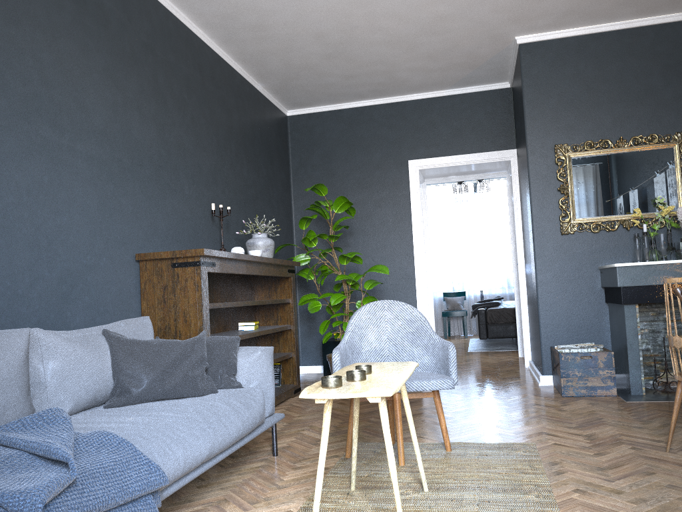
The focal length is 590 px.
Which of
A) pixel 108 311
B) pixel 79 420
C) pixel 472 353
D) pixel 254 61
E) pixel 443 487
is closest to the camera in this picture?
pixel 79 420

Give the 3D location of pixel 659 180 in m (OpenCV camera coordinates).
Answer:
(2.60, -0.70, 4.83)

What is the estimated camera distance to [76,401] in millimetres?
2422

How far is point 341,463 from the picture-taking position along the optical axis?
9.83 ft

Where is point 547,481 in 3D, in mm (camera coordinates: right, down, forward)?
(892, 929, 2547)

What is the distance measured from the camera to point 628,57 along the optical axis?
16.2ft

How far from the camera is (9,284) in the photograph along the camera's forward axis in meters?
2.62

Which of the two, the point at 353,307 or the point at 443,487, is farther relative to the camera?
the point at 353,307

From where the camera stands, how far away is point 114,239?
3398 mm

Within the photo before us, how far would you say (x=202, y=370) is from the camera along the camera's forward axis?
2.78 m

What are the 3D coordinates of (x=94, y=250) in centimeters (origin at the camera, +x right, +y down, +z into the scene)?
(-134, -8, 322)

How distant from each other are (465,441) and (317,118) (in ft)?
14.6

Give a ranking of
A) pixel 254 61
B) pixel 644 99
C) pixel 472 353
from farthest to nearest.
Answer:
pixel 472 353
pixel 254 61
pixel 644 99

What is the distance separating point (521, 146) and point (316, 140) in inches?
90.5

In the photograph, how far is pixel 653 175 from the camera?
15.9ft

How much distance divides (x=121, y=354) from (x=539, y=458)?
2.04 metres

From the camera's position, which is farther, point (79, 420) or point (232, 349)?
point (232, 349)

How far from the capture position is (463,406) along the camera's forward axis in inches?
168

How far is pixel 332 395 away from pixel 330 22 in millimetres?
3621

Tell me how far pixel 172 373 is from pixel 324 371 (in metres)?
3.49

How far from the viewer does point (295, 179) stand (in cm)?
677

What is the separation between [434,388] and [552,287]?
8.18 feet
